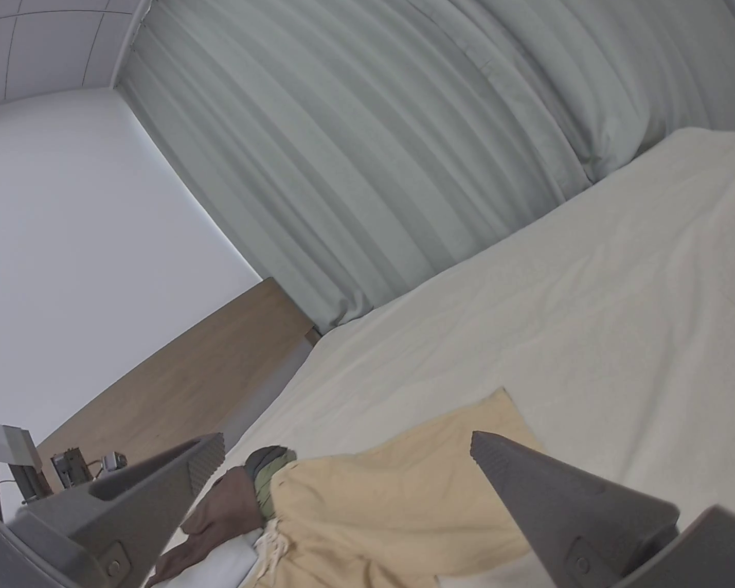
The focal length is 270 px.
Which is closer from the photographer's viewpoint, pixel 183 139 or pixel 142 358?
pixel 142 358

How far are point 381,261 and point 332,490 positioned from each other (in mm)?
1015

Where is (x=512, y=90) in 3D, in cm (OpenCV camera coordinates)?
(50.1, -68.7, 72.0)

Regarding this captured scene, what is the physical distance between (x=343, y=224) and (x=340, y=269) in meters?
0.234

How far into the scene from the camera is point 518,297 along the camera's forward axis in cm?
57.5

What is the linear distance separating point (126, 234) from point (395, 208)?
133.6 cm

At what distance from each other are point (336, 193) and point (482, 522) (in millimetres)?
1171

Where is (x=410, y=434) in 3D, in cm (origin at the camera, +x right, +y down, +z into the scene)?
(7.7, 23.9, 42.4)

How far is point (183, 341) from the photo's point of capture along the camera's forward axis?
0.978m

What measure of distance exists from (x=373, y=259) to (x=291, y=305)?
1.856 feet

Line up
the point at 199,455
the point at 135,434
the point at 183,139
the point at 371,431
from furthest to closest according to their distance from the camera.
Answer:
the point at 183,139 → the point at 135,434 → the point at 371,431 → the point at 199,455

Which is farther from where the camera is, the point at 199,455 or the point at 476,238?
the point at 476,238

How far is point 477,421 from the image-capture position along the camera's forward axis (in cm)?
36.0

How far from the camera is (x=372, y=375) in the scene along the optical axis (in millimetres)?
724

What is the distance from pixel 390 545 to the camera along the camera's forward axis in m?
0.221

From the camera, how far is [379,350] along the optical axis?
0.851m

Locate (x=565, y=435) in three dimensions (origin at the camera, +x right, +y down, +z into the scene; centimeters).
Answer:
(23.1, 15.9, 24.6)

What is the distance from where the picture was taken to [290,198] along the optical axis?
1226mm

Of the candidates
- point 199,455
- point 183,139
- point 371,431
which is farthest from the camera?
point 183,139

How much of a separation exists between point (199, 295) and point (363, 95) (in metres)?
1.194

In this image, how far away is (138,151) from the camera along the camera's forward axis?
1.220 m

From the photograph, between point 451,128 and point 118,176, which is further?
point 118,176

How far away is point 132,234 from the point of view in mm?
1053
